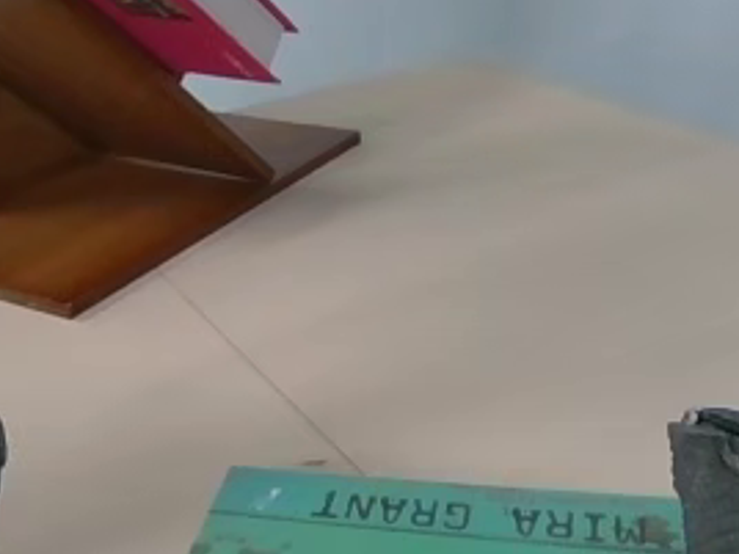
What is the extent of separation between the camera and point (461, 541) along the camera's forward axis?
13.33 inches

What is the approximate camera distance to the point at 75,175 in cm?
74.7

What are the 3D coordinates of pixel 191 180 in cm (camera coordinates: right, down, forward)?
(-11.8, -6.3, 71.7)

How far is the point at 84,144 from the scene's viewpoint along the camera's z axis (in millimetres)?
779

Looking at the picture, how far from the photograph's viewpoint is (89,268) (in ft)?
1.983

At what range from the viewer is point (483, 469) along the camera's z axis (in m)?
0.424

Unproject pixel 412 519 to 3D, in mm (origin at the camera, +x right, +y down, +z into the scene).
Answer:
(13, 78, 350)

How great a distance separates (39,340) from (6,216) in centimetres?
17.0

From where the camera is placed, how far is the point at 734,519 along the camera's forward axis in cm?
9.3

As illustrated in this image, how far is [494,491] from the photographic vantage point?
0.359m

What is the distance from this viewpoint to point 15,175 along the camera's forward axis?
73.8 cm

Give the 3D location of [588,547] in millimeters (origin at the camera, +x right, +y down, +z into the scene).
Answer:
(65, 82, 333)

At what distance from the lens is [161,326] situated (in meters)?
0.549
